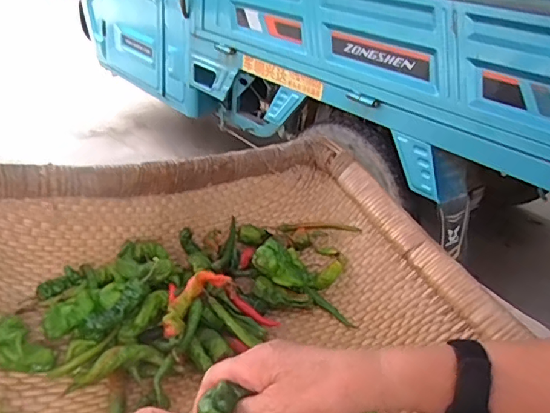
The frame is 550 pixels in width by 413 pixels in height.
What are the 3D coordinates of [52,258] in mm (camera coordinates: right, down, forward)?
(-267, 62, 584)

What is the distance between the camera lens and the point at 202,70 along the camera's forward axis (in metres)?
1.64

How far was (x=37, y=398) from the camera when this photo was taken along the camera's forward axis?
45.4 centimetres

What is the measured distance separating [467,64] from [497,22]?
89mm

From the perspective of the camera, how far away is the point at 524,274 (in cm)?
163.1

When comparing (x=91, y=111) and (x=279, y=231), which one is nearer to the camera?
(x=279, y=231)

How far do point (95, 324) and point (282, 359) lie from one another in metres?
0.23

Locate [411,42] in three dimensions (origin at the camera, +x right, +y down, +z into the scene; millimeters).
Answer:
(291, -351, 1037)

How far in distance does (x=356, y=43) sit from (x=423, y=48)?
18.8 centimetres

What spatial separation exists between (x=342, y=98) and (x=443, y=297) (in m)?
0.74

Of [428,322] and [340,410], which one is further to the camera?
[428,322]

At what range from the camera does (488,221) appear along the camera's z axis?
1769mm

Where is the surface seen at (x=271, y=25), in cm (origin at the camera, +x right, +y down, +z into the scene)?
(-0.8, -49.6, 133.3)

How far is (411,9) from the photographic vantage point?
1.03 m

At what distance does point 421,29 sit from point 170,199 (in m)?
0.68

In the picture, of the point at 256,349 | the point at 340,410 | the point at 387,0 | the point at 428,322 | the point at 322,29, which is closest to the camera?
the point at 340,410

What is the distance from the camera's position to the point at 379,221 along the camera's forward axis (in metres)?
0.64

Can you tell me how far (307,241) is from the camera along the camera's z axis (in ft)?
2.16

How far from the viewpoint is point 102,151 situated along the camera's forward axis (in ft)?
6.65

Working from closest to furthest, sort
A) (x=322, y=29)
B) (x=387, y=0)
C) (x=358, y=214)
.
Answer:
(x=358, y=214) → (x=387, y=0) → (x=322, y=29)

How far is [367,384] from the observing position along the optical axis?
0.32 meters

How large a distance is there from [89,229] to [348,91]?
77.3cm
